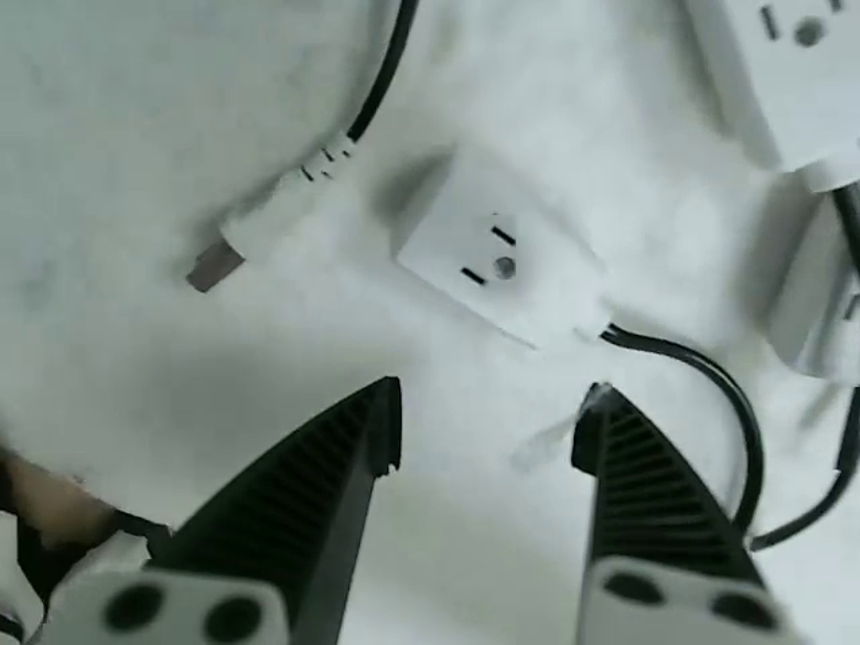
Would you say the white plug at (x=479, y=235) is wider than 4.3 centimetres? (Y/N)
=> N
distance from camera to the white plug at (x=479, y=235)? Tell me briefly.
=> The depth of the white plug at (x=479, y=235) is 14.3 centimetres.
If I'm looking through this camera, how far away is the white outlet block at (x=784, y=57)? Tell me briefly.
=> In camera coordinates, the white outlet block at (x=784, y=57) has a depth of 12.4 centimetres.
